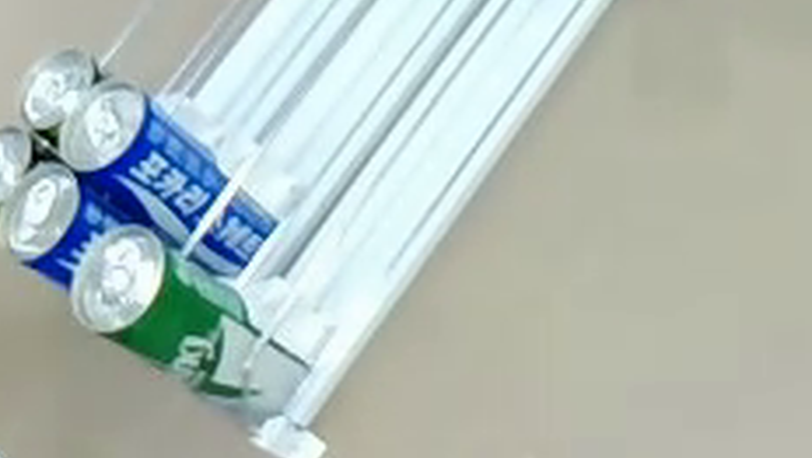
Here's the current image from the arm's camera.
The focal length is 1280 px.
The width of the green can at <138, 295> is 1.9 inches.
